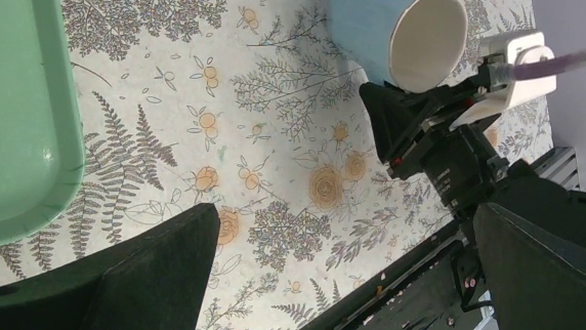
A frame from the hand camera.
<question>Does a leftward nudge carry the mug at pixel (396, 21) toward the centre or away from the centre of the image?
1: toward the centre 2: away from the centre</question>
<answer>1</answer>
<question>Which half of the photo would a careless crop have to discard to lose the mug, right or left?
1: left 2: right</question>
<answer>2</answer>
